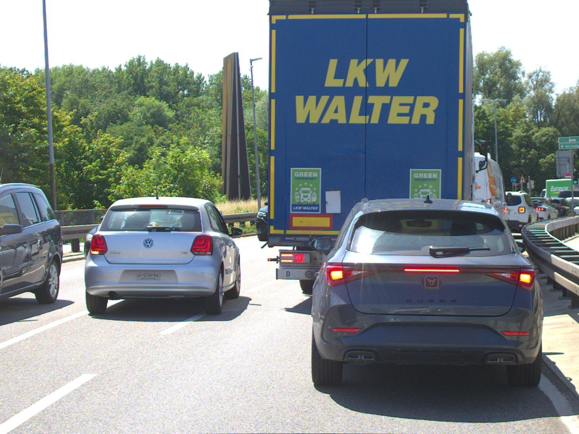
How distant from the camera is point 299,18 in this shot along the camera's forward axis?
16095 millimetres

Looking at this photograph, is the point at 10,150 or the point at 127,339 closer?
the point at 127,339

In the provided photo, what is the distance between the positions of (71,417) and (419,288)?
8.25 feet

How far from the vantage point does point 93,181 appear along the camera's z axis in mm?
50972

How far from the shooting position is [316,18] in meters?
16.1

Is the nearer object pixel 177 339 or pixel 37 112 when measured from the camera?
pixel 177 339

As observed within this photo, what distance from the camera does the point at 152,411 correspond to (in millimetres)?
8448

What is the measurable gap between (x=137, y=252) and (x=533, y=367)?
6.85m

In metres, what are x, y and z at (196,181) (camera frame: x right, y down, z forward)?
(-3.71, -1.41, 49.35)

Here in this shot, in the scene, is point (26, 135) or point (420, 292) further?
point (26, 135)

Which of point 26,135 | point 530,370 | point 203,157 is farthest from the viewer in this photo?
point 203,157

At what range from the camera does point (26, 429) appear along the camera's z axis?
787 cm

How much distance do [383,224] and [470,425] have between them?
5.50ft

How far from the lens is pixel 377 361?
339 inches

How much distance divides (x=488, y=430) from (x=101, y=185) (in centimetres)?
4387

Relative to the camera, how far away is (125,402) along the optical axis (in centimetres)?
885

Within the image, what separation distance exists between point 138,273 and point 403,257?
6.56 m

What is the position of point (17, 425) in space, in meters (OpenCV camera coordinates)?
(-1.73, 1.32, 7.90)

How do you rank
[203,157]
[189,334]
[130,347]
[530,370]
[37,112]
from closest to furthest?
[530,370] < [130,347] < [189,334] < [37,112] < [203,157]

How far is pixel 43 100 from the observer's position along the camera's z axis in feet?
133

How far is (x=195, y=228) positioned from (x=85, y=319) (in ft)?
6.46

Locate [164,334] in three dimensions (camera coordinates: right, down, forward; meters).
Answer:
(-1.30, 1.22, 12.95)

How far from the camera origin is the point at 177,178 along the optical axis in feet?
158
